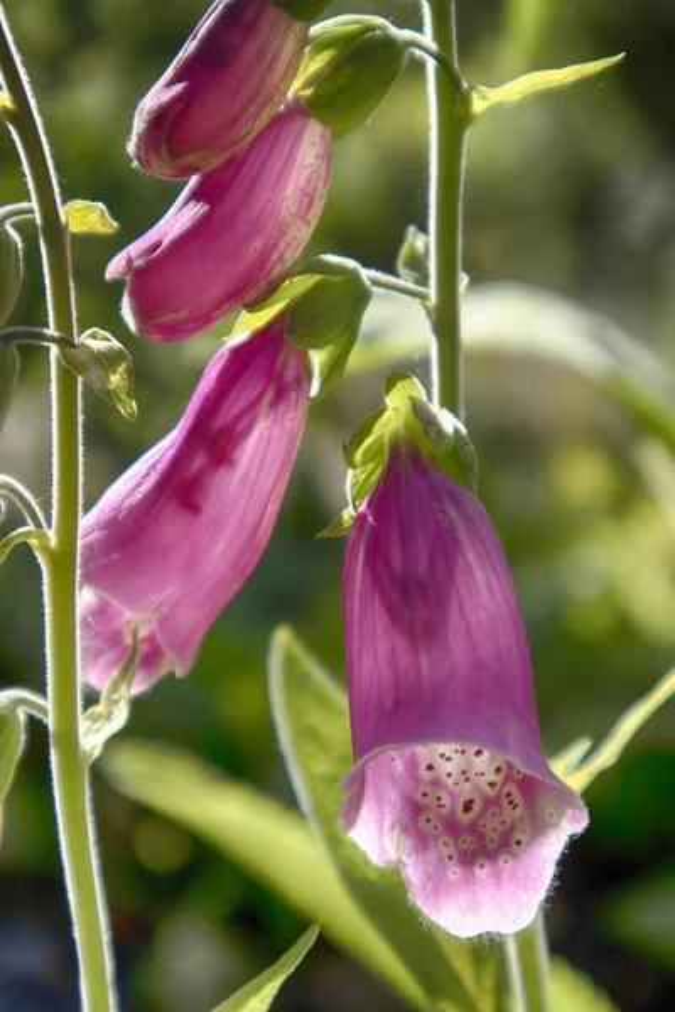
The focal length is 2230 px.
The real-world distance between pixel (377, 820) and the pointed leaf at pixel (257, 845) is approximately 7cm.
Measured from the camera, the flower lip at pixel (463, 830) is 21cm away.
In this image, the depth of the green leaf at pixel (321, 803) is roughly 25cm.
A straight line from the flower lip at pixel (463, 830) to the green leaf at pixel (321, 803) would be 4cm long.
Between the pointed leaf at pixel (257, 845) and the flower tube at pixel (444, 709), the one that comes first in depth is the flower tube.
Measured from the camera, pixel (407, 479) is 21cm away.
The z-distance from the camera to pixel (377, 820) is 21cm.
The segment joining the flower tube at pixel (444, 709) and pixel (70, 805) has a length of 4cm.
